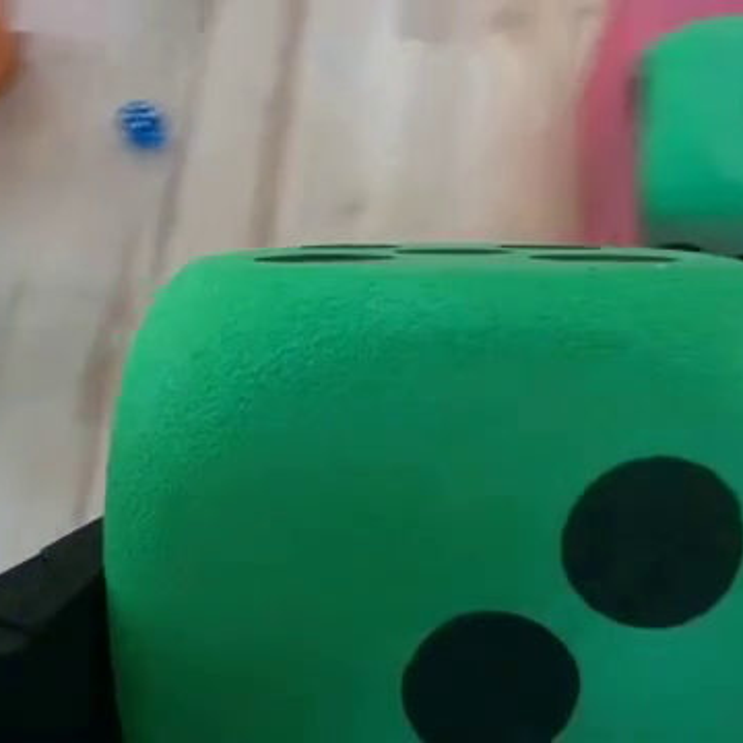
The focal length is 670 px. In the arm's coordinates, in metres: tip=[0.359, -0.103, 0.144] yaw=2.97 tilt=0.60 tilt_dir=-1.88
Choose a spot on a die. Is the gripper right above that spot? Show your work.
Die: at (479, 496)
Where the gripper would land: (453, 494)
Gap right in the picture ≈ -0.006 m (measured in the arm's xy plane; from this camera angle, the point appears right of the landing spot)
Gap up in the picture ≈ -0.003 m
Picture right, in the arm's axes = (cos(yaw), sin(yaw)) = (cos(2.97), sin(2.97)) = (-0.985, 0.171)
Picture up, in the arm's axes = (-sin(yaw), cos(yaw)) = (-0.171, -0.985)
Move = gap right · picture right + gap up · picture up = -0.006 · (-0.985, 0.171) + (-0.003) · (-0.171, -0.985) = (0.006, 0.002) m
Target = tip + move = (0.359, -0.103) + (0.006, 0.002) = (0.365, -0.101) m
Distance to move = √(0.006² + 0.002²) = 0.006 m
Lined up (within 0.02 m)? 0.006 < 0.02, so yes
